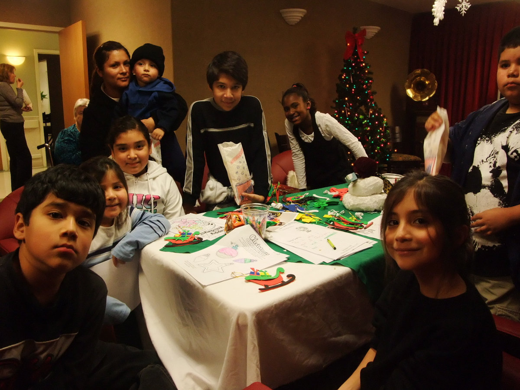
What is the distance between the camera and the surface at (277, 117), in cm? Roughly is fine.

about 447cm

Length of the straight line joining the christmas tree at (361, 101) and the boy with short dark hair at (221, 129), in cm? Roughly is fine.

about 253cm

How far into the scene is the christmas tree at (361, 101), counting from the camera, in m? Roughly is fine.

about 4.55m

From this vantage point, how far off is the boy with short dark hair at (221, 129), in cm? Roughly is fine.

about 228cm

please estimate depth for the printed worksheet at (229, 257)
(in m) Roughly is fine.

about 1.71m

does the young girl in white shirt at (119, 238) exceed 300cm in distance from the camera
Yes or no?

no

